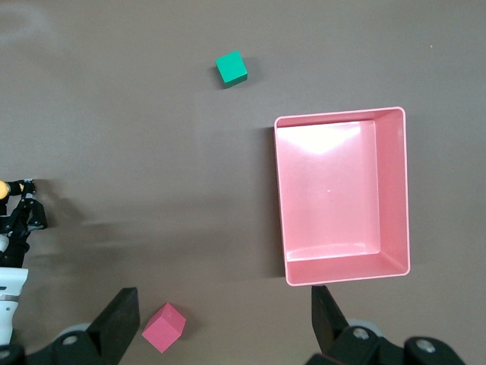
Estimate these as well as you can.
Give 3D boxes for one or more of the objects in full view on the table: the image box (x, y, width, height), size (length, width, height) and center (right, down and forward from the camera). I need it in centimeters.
1. green cube: [216, 50, 32, 38], [5.4, 5.0, 4.6], [-2.3, -22.5, 59.4] cm
2. pink plastic bin: [274, 107, 136, 179], [32.9, 23.6, 8.6], [19.8, 2.5, 60.2] cm

